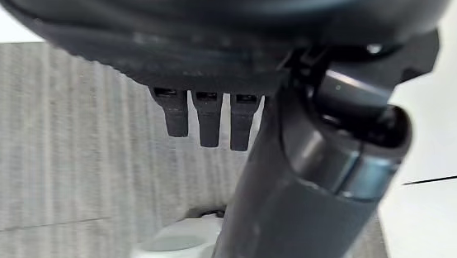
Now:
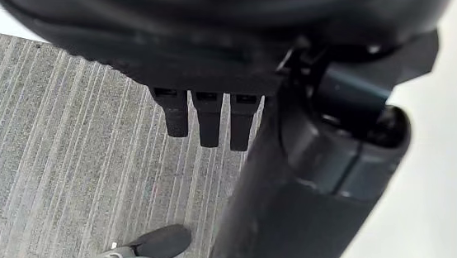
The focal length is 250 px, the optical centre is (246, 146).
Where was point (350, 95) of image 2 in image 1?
on the gripper
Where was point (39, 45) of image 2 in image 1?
hidden
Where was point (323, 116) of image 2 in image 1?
on the gripper
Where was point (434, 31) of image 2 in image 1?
on the gripper
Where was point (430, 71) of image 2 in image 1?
on the gripper
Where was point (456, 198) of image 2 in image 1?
out of view
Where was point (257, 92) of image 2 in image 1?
on the gripper
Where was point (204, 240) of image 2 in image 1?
hidden
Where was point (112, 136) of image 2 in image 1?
hidden
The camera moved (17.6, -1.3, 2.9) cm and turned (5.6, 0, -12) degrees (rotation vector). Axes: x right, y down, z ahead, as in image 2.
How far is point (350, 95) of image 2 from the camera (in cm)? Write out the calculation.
Match in image 1: it moves with the camera, so can't triangulate
Depth ≈ 5.3 cm
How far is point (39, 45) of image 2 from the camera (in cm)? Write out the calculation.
Match in image 1: hidden, so can't triangulate
Depth ≈ 62.7 cm
